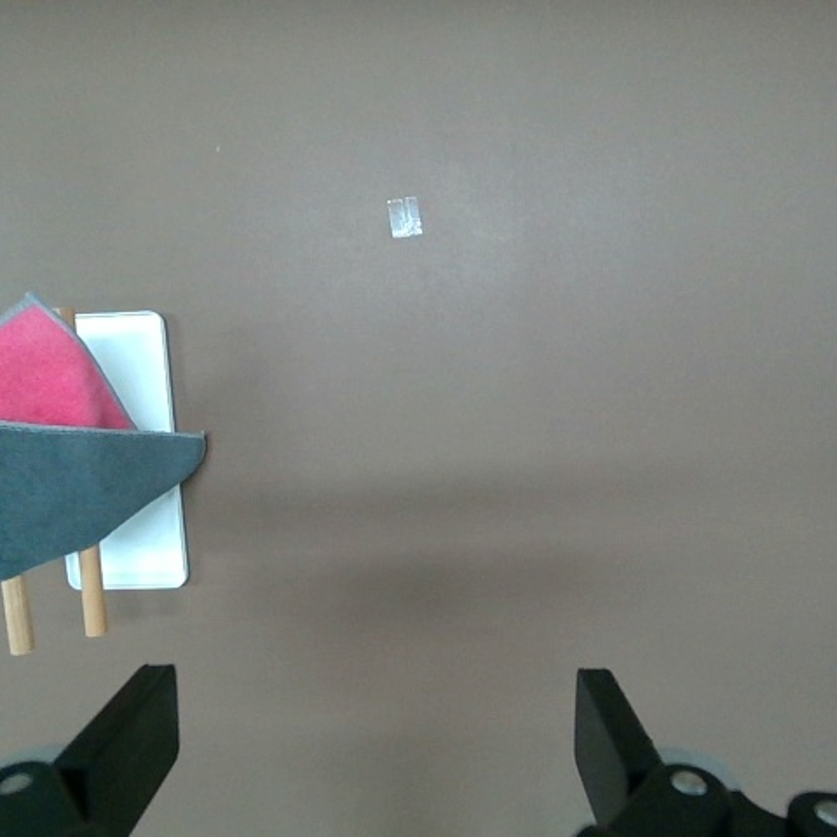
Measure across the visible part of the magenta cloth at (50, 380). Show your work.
True size ≈ 7.6 cm
Edges: (48, 425), (54, 313)
Apparent size = √((54 − 48)² + (425 − 313)²) = 112 px
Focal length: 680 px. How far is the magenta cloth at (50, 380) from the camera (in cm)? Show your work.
Depth = focal length × true size ÷ apparent size = 680 × 7.6 ÷ 112 = 46.1 cm
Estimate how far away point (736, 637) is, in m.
0.58
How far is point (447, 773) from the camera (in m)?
0.61
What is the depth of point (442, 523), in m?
0.58
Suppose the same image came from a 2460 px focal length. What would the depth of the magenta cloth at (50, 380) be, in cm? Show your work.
Depth = focal length × true size ÷ apparent size = 2460 × 7.6 ÷ 112 = 166.9 cm
